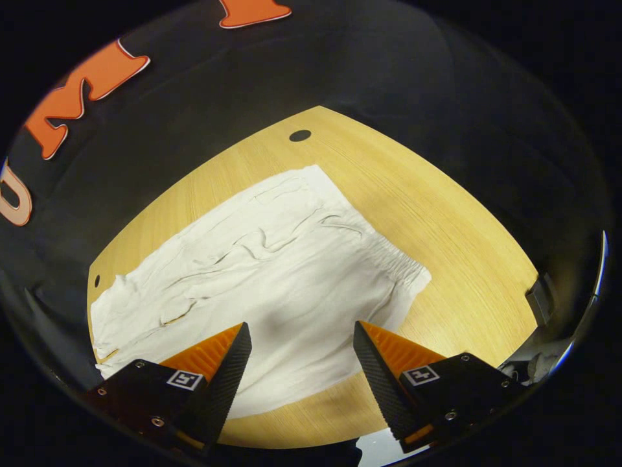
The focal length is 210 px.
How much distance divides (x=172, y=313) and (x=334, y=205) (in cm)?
33.4

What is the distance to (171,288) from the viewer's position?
11.63 inches

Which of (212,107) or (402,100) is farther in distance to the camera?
(402,100)

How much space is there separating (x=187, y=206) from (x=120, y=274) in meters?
0.30

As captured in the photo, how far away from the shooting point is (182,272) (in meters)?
0.31

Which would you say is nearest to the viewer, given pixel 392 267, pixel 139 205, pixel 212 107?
pixel 392 267

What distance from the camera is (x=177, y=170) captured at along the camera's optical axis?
0.46 m

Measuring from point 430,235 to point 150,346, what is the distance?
0.51 m

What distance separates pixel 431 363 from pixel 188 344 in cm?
31.6

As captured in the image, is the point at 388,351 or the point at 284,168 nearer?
the point at 388,351

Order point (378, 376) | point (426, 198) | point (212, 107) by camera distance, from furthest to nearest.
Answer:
point (212, 107)
point (426, 198)
point (378, 376)

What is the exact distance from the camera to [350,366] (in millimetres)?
180

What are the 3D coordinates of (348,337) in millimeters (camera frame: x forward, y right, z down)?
(199, 43, 129)

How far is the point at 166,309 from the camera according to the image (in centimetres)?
27.4

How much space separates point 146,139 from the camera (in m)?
0.32

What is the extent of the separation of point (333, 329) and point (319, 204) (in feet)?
0.65

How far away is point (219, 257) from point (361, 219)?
0.741 ft

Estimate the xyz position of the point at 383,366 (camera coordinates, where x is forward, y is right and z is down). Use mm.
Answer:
(81, 39, 77)

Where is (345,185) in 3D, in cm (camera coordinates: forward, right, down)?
(33.4, 5.7, -9.1)

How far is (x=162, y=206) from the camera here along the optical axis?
448 millimetres

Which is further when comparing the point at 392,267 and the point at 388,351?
the point at 392,267

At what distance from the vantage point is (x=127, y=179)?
0.36m

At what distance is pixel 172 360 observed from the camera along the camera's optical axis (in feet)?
0.24
